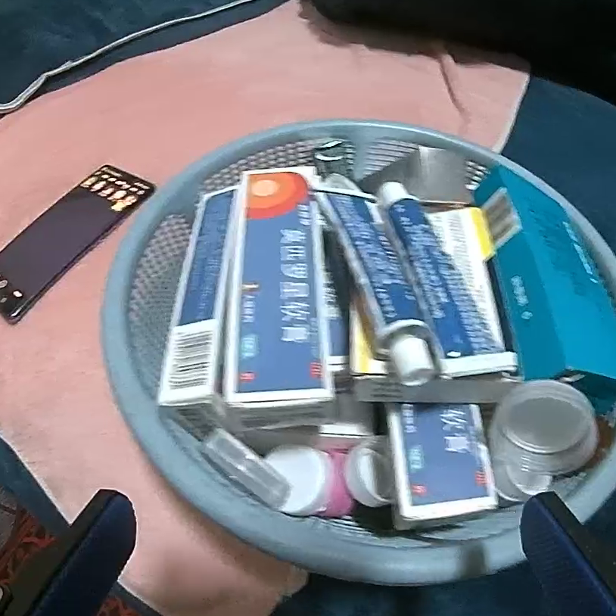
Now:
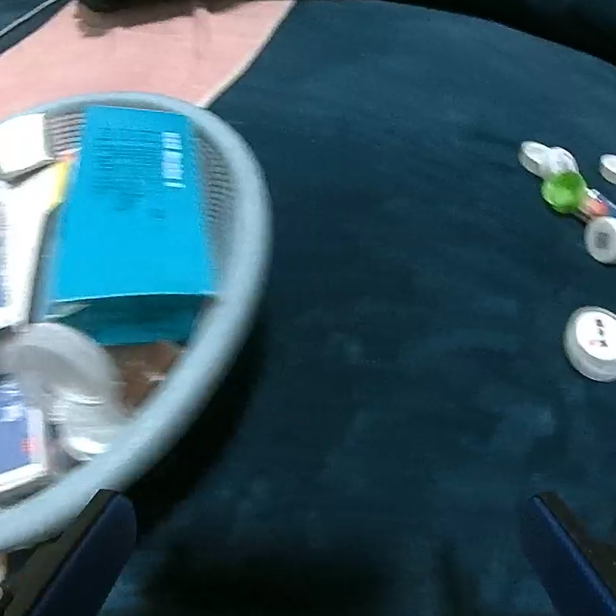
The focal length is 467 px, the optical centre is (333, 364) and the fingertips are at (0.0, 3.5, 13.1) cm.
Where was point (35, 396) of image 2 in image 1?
[484, 433]
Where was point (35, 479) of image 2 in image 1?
[476, 512]
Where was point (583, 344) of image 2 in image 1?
out of view
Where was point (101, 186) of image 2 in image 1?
[557, 264]
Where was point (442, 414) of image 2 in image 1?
out of view
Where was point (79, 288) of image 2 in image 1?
[579, 360]
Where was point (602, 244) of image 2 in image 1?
out of view
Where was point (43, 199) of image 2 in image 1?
[473, 243]
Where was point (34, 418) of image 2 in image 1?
[483, 454]
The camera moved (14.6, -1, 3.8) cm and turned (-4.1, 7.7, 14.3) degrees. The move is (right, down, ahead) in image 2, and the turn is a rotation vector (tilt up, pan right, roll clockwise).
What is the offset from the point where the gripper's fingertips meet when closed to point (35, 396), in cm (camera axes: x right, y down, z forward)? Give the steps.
Match in image 1: (484, 433)
Lens distortion: too large to triangulate
Estimated depth ≈ 14.3 cm
Right of the camera ≈ -10.7 cm
Down from the camera ≈ 1.2 cm
Offset = (right, down, depth) − fingertips = (-10.7, 1.2, 14.3) − (0.0, 3.5, 13.1) = (-10.7, -2.3, 1.2) cm
Between the fingers? no
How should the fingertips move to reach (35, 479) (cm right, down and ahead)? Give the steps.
Match in image 1: (476, 512)
Lens distortion: too large to triangulate
Estimated depth ≈ 13.2 cm
Right of the camera ≈ -10.1 cm
Down from the camera ≈ 3.9 cm
Offset = (right, down, depth) − fingertips = (-10.1, 3.9, 13.2) − (0.0, 3.5, 13.1) = (-10.1, 0.4, 0.1) cm
Between the fingers? no
